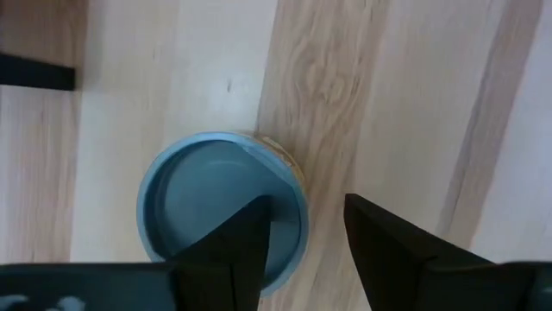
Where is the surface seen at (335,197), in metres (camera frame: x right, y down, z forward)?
(0.027, 0.018, 0.130)

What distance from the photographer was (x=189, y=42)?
127 mm

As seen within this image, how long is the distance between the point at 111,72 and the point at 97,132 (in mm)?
30

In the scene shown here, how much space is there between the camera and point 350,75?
0.121 meters

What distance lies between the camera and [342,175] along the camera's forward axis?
12.8cm

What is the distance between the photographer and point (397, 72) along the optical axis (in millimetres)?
119

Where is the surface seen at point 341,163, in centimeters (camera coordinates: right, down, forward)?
(2.9, 0.2, 12.7)

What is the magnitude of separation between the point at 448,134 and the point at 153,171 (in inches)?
4.82

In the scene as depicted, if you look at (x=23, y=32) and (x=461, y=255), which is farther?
(x=23, y=32)

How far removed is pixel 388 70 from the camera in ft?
0.392

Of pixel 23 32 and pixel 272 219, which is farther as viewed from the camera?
pixel 23 32

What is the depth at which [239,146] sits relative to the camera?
106mm

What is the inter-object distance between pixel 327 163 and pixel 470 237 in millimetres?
73

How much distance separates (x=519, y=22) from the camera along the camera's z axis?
111mm

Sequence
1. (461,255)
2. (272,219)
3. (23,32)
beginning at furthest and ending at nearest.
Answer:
1. (23,32)
2. (272,219)
3. (461,255)

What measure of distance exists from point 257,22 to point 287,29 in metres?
0.014

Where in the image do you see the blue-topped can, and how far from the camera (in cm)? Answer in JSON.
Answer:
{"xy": [222, 203], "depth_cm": 11.1}

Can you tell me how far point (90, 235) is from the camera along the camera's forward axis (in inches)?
5.81
